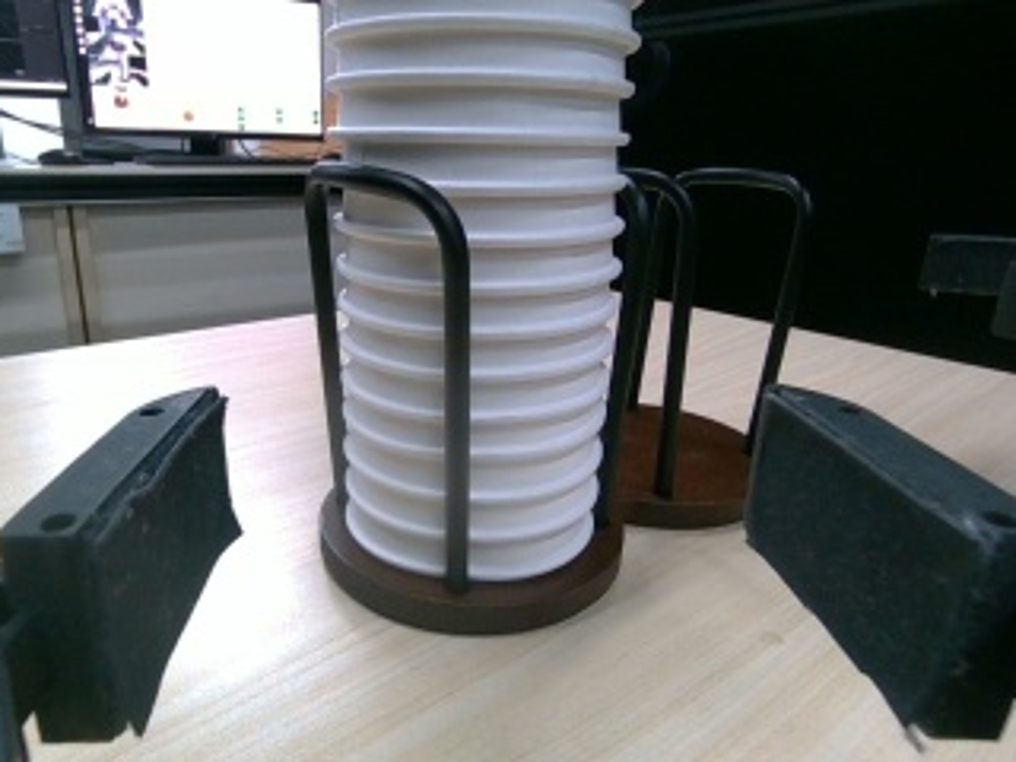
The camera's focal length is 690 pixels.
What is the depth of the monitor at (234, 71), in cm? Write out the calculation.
Physical span ≈ 60.1 cm
Edge pixels: (77, 71), (322, 71)
Apparent span = 322 − 77 = 245 px
Depth = focal length × physical span ÷ apparent span = 690 × 60.1 ÷ 245 = 169.3 cm
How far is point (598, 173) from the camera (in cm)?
18.4
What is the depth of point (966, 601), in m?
0.06
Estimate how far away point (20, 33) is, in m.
1.53
